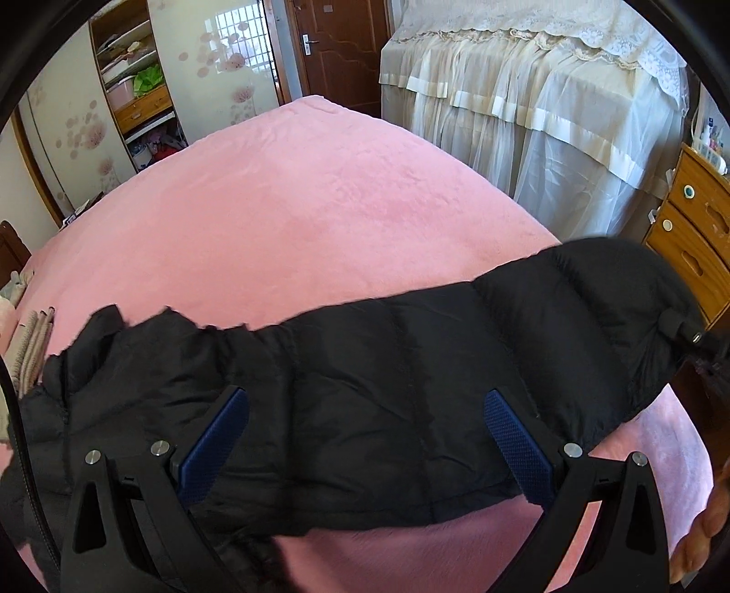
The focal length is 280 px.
> Find the depth of pixel (214, 383). Roughly is fine. Say it as you would aloud.
nineteen centimetres
> Find the depth of pixel (291, 427). Roughly is fine. Say it as you would aloud.
seventeen centimetres
> Find the depth of pixel (351, 252). Roughly is fine. Say it as you would aloud.
twenty-nine centimetres
> Find the depth of pixel (460, 141). Roughly is fine. Say it as you would aloud.
eighty-nine centimetres
> Find the depth of pixel (435, 202). Roughly is fine. Say it as you would aloud.
thirty-three centimetres
> Find the depth of pixel (444, 111). Roughly is fine. Say it as you would aloud.
eighty-eight centimetres
> Could you work out the distance between pixel (444, 111) and pixel (351, 252)? Roughly is fine. Say it as you would aloud.
one hundred centimetres
> Next, the distance between pixel (291, 427) and pixel (460, 141). Roughly is fine. Say it as you would aloud.
one hundred ten centimetres
